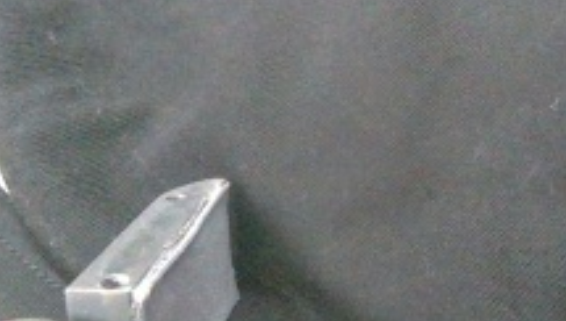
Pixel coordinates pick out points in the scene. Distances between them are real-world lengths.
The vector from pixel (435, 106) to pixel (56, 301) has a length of 8 centimetres.
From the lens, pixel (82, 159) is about 12 centimetres away.
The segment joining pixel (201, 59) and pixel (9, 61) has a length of 4 centimetres.
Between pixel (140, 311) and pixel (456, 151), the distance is 7 centimetres.
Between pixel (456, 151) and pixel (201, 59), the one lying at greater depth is pixel (201, 59).
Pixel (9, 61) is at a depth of 14 centimetres.
